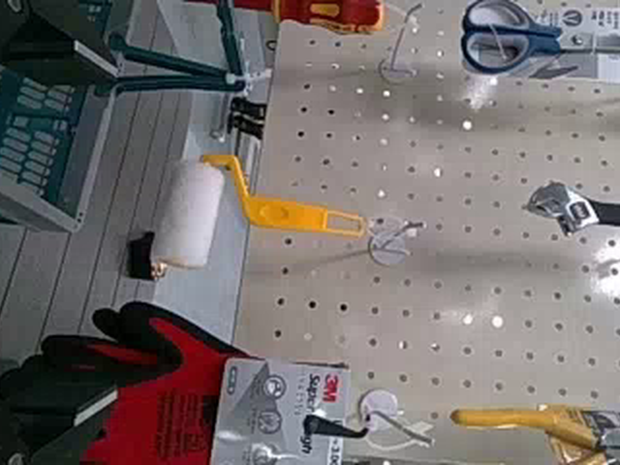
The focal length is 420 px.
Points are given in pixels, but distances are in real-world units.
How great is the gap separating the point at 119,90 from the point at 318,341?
0.277 m

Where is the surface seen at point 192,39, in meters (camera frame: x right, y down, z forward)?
(-0.354, -0.585, 1.276)

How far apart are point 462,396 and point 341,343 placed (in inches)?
4.55

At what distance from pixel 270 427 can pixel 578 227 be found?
0.889 feet

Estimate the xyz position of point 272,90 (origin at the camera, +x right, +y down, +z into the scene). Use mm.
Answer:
(-41, -154, 454)

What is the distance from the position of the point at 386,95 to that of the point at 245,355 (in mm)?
310

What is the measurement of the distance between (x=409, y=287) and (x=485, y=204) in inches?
4.59

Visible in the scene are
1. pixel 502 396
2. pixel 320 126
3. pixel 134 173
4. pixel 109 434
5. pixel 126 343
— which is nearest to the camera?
pixel 109 434

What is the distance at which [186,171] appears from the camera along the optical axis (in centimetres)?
32.5

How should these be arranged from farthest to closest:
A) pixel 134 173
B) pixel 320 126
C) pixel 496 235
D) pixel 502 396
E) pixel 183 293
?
1. pixel 183 293
2. pixel 134 173
3. pixel 320 126
4. pixel 496 235
5. pixel 502 396

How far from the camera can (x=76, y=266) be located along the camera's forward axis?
0.611m

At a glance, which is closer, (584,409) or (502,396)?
(584,409)

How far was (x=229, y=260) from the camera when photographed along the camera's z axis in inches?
56.68

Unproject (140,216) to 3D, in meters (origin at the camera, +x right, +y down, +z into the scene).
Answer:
(-0.323, -0.031, 0.807)

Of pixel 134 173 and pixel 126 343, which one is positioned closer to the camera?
pixel 126 343

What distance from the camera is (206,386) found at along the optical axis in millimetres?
277

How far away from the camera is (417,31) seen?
1.551 ft

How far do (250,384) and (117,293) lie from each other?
54.7 cm

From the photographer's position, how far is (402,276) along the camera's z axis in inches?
15.57

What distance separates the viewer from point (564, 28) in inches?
14.72

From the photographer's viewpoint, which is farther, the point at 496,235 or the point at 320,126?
the point at 320,126

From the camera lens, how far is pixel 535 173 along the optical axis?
424 mm

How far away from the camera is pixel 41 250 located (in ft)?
1.754
